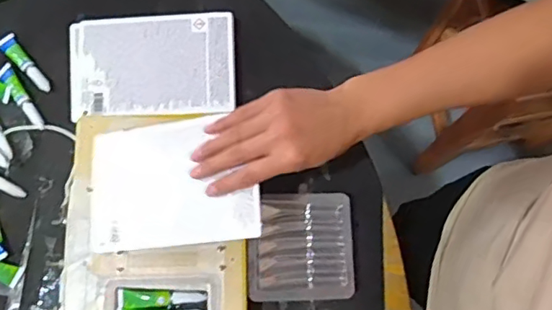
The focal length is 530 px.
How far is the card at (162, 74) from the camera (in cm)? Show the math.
Edge pixels: (69, 71), (234, 62)
Real size ~ 18.0 cm
Size in the image = sqrt((234 - 69)**2 + (71 - 62)**2) = 165 px
Distance = focal length * real size / size in the image = 530 * 18.0 / 165 = 57.8 cm
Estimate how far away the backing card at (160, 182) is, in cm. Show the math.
Edge pixels: (90, 185), (258, 185)
Real size ~ 15.4 cm
Size in the image = 258 - 90 = 168 px
Distance = focal length * real size / size in the image = 530 * 15.4 / 168 = 48.6 cm
